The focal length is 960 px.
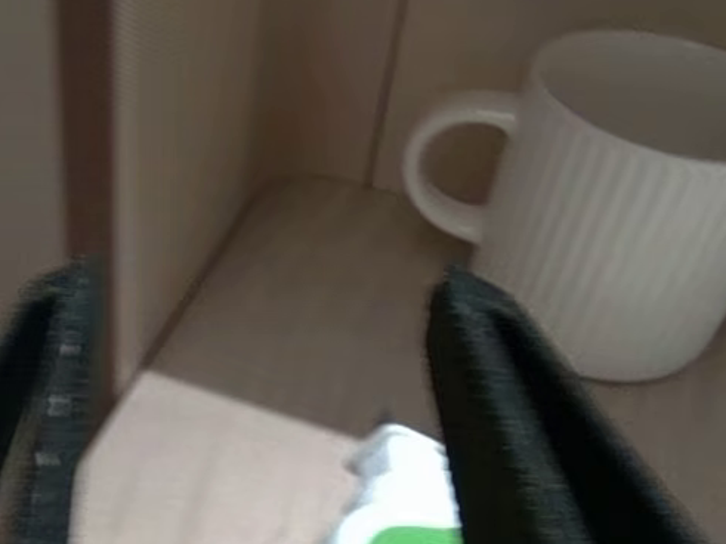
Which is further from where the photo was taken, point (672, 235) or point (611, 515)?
point (672, 235)

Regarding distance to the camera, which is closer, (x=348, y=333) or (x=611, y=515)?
(x=611, y=515)

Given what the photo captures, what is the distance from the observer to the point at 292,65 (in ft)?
1.287

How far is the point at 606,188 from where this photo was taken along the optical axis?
314 millimetres

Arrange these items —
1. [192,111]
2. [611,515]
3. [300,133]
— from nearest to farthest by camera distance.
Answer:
1. [611,515]
2. [192,111]
3. [300,133]

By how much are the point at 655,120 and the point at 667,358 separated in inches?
3.27

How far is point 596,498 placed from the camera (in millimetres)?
87

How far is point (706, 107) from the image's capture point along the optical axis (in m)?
0.360

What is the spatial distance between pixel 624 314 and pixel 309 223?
5.21 inches

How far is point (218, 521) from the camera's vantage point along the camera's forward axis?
281 mm

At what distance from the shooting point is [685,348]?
35.7 centimetres

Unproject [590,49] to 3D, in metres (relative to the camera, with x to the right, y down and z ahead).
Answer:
(0.077, -0.077, 0.360)

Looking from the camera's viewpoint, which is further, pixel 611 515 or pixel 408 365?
pixel 408 365

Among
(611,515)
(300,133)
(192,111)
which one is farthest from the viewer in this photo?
(300,133)

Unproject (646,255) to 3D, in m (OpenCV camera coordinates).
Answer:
(0.087, -0.005, 0.323)

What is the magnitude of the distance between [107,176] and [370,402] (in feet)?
0.409

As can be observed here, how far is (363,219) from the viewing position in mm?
415

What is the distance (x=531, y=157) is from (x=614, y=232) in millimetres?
36

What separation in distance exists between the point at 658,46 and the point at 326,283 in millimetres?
143

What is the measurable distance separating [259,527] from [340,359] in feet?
0.263

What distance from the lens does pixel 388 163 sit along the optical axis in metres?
0.426

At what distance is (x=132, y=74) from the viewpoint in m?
0.248

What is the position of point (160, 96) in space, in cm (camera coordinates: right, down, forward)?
(-5.8, -5.0, 27.3)
